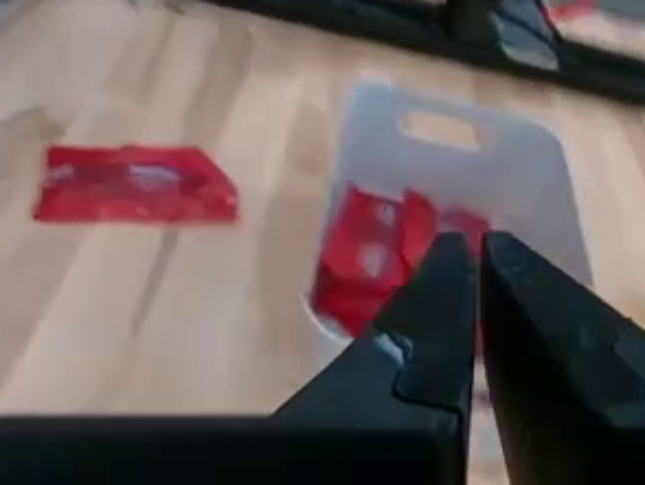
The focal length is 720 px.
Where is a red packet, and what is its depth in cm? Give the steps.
Position in the image: (110, 185)
Edges: (45, 182), (234, 186)
Size in the image = √((234 − 45)² + (186 − 182)²) = 189 px
Real size ≈ 10.5 cm
Distance = focal length × real size / size in the image = 720 × 10.5 / 189 = 40.0 cm
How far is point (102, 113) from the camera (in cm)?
46.8
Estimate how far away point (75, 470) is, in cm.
3.4
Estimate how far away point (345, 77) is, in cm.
57.7
